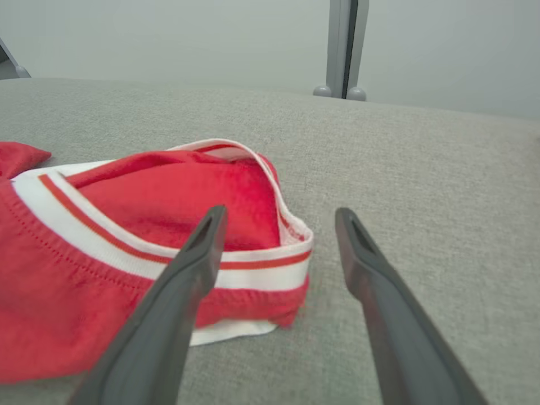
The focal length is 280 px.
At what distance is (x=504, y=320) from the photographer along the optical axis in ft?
0.397

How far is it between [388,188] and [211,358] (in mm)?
147

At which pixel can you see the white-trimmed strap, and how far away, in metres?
[263,279], 0.120 metres

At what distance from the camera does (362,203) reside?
175mm

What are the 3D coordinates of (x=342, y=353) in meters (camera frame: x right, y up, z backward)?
(0.032, -0.067, -0.119)

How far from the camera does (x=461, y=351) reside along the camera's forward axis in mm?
114

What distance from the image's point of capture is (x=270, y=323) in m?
0.128

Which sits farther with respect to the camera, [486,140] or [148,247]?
[486,140]

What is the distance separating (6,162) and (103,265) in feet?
0.581

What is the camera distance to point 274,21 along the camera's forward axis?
50.2 centimetres

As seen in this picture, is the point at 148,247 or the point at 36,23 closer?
the point at 148,247

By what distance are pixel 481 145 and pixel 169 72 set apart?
67.7 centimetres

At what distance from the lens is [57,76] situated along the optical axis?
822mm

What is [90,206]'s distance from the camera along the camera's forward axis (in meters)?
0.114

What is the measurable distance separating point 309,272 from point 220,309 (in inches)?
1.96

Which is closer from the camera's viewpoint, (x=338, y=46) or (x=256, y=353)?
(x=256, y=353)

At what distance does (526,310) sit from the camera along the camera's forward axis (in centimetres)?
12.3

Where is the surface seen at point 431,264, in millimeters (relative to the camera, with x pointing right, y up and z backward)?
(87, -33, -143)
